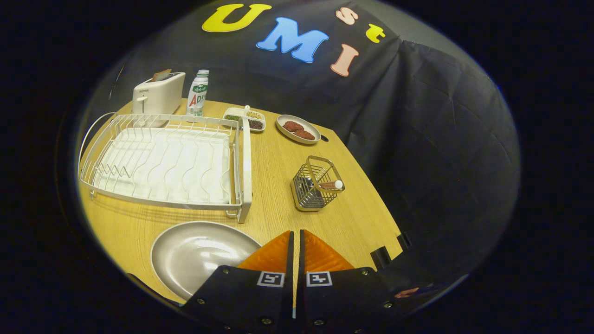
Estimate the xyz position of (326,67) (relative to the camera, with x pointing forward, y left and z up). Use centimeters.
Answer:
(64.9, -14.7, 68.1)

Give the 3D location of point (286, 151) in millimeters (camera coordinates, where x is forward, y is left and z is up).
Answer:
(496, 44, 81)

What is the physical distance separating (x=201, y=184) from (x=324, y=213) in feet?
0.954

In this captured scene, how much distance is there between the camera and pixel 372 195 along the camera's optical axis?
521 mm

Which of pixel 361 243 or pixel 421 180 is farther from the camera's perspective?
pixel 421 180

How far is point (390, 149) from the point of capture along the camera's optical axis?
883 millimetres

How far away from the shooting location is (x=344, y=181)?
0.505 m

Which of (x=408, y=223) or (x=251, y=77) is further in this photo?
(x=408, y=223)

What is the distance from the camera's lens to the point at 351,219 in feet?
1.249

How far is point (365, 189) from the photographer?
1.742 ft

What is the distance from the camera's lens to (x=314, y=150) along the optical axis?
58.3cm

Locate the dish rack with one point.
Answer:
(167, 160)

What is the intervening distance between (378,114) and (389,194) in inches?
25.06

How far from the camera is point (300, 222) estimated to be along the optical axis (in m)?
0.309

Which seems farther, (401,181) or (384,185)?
(384,185)

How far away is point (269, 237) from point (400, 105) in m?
1.126

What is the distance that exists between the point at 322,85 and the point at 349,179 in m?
0.655

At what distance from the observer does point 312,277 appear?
6.0cm
